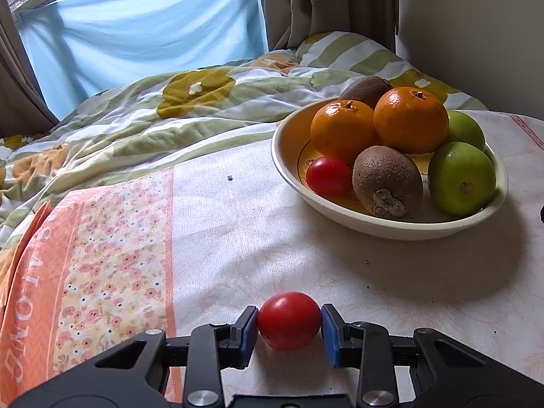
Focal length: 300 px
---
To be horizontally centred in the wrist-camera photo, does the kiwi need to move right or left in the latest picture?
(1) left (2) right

1

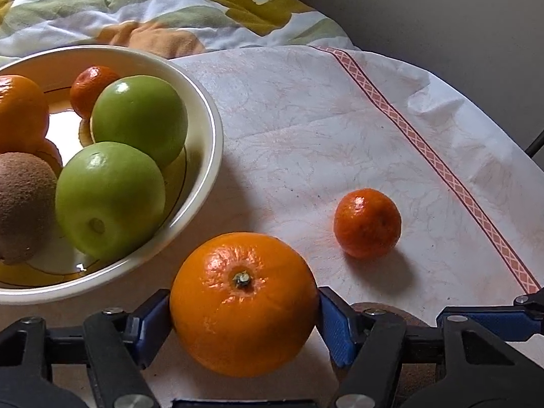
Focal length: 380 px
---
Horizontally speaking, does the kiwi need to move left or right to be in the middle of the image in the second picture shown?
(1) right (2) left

1

